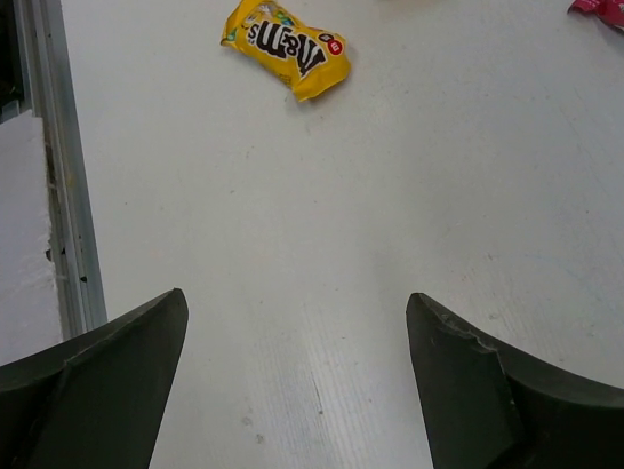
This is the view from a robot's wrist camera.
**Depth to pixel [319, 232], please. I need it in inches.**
Roughly 13.3 in.

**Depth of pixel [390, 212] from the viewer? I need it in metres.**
Pixel [390, 212] sits about 0.328 m away.

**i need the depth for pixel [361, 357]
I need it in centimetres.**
30.4 cm, roughly.

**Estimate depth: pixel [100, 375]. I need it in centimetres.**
Estimated at 8.9 cm.

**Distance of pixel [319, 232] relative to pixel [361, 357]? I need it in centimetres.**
My estimate is 9.6 cm.

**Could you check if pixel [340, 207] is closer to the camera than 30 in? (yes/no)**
Yes.

